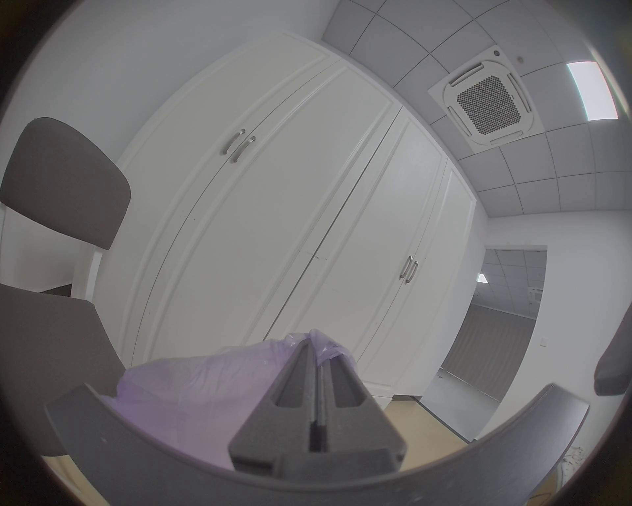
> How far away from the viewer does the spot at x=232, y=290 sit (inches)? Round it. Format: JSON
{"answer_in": 19}
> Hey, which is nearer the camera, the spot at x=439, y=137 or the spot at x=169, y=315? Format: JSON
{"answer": "spot at x=169, y=315"}
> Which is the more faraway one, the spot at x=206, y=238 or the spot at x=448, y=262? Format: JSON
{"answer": "spot at x=448, y=262"}
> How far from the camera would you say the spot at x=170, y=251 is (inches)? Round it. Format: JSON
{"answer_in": 16}
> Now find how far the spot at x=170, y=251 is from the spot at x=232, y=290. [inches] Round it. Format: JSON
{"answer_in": 9}
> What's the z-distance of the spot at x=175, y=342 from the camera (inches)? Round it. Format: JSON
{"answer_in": 17}
